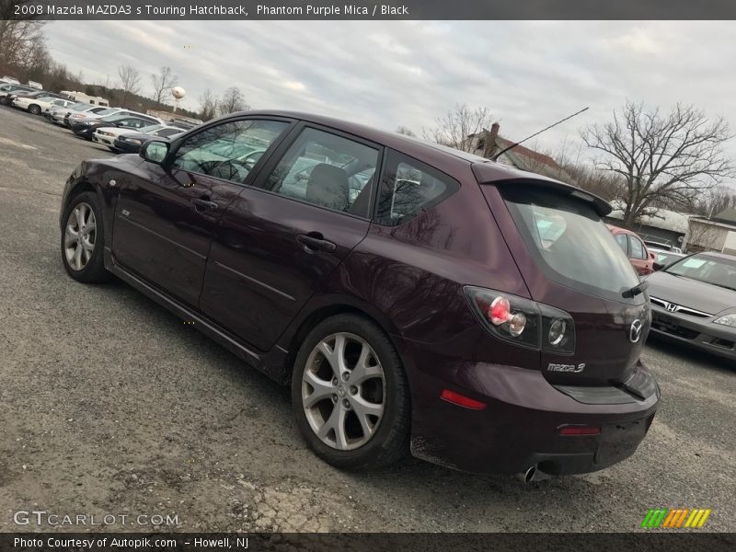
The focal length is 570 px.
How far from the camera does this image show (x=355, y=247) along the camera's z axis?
2.84m

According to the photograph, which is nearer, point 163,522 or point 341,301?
point 163,522

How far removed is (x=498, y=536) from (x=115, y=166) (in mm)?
3827

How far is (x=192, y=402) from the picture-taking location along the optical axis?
321 cm

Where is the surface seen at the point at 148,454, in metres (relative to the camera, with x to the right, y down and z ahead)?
(-1.01, 0.82, 2.62)

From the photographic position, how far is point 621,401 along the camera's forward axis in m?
2.71

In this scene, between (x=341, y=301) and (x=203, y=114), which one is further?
(x=203, y=114)

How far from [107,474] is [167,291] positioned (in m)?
1.68

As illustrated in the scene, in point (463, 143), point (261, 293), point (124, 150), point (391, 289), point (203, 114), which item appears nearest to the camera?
point (391, 289)

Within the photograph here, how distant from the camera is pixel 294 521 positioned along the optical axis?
237cm

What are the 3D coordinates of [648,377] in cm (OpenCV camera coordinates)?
(155, 56, 315)

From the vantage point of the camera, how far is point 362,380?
2.72 m

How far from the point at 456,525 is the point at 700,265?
753cm

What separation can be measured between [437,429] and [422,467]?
0.71 metres

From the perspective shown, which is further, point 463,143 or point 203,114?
point 203,114

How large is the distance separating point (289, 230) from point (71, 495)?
5.24 feet

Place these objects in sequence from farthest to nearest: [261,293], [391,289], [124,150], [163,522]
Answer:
[124,150] → [261,293] → [391,289] → [163,522]

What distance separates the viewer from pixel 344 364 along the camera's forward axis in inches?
111

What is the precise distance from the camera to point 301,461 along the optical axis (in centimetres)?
286

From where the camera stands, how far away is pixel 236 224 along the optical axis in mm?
3383

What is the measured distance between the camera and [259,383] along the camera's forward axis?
370 centimetres

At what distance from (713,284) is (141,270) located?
741 centimetres

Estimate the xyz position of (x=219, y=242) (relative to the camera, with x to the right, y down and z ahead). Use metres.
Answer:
(-0.90, -0.20, 3.46)
